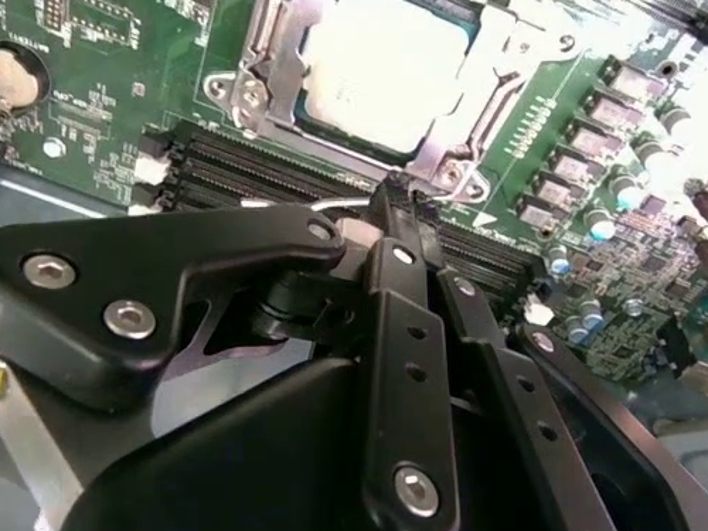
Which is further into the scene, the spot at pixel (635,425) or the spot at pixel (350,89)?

the spot at pixel (350,89)

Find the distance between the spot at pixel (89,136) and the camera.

20.0cm

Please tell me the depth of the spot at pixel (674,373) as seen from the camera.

21.4cm

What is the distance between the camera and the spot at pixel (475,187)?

19.8cm

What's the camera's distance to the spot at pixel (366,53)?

16.4cm

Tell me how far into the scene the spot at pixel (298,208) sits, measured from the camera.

11.5cm

